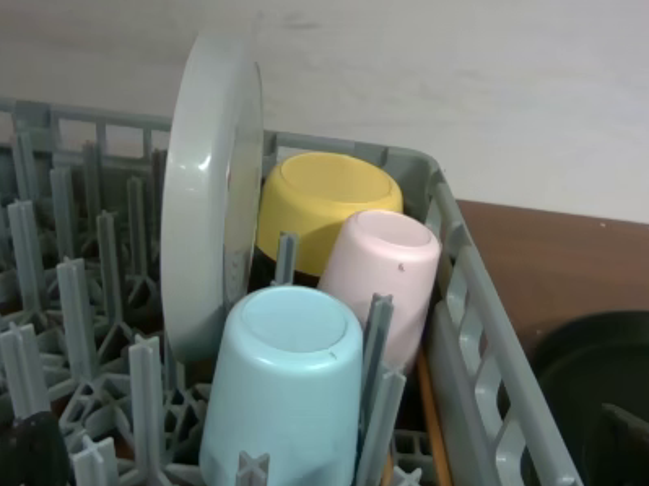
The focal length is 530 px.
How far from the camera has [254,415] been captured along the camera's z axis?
204mm

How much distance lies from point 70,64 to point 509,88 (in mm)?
474

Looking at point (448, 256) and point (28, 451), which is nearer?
point (28, 451)

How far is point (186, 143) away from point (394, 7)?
400 mm

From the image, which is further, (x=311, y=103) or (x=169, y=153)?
(x=311, y=103)

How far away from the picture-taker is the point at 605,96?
22.48 inches

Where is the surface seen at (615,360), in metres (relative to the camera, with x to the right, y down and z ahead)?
(0.220, 0.088, 0.392)

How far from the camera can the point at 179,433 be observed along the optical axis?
27.6 cm

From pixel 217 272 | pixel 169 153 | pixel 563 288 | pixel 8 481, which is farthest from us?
pixel 563 288

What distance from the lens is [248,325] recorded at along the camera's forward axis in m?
0.209

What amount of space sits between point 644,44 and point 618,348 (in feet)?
1.103

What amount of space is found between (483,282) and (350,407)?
0.355ft

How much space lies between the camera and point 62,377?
0.299 meters

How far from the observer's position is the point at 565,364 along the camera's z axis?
382 millimetres

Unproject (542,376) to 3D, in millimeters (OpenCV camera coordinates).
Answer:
(153, 94, 366)

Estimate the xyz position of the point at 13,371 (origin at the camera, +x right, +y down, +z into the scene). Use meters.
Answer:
(-0.132, 0.054, 0.222)

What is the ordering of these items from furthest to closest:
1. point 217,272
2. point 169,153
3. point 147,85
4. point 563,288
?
point 147,85
point 563,288
point 217,272
point 169,153

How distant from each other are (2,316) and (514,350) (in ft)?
1.040

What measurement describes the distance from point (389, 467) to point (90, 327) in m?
0.177

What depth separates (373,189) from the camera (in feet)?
1.212

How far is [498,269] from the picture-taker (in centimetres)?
50.1

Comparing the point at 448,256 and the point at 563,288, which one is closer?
the point at 448,256

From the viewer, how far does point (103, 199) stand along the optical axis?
1.433 ft
